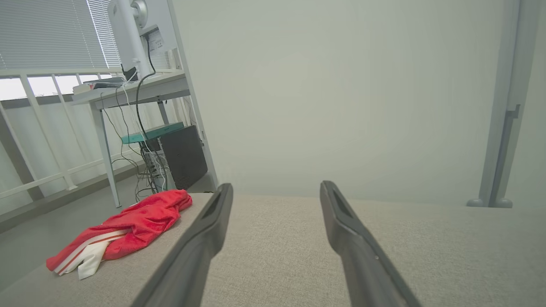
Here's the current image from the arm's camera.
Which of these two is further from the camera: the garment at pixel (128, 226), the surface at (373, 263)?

the garment at pixel (128, 226)

